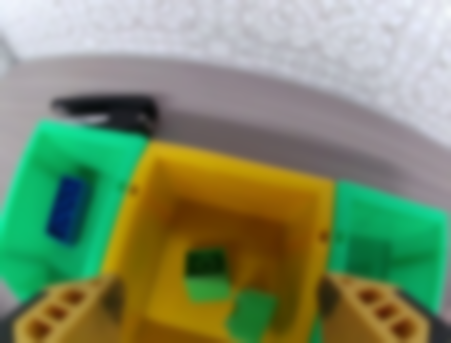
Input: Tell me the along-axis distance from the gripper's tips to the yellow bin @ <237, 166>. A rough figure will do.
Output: Roughly 7 cm
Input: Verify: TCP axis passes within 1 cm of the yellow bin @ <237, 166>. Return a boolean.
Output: False
